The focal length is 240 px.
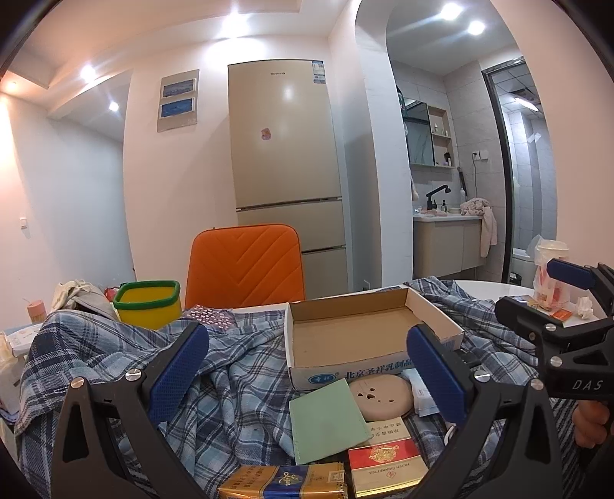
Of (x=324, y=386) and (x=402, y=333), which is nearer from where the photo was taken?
(x=324, y=386)

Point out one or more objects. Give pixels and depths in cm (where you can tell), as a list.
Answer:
- orange chair [244, 265]: 60.9 cm
- plaid shirt [127, 365]
- tan disc [380, 394]: 21.4 cm
- green card [326, 420]: 18.6 cm

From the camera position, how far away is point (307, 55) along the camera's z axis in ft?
4.579

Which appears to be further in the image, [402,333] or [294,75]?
[294,75]

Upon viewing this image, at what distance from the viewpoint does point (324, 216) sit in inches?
45.36

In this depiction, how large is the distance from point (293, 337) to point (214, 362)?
144 millimetres

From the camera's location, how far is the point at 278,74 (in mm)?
955

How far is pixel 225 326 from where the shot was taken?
41.2cm

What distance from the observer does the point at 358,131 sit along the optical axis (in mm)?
1350

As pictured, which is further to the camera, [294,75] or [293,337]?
[294,75]

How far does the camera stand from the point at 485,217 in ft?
4.672

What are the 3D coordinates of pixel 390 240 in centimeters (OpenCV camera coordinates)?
(50.2, -9.1, 133.5)

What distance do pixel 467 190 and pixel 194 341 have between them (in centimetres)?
239.9

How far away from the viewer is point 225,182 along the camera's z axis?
1.492 meters

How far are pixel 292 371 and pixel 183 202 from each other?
1554 mm

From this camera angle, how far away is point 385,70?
1107 mm

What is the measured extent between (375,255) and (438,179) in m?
1.082

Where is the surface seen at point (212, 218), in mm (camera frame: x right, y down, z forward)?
(-639, -258, 1522)
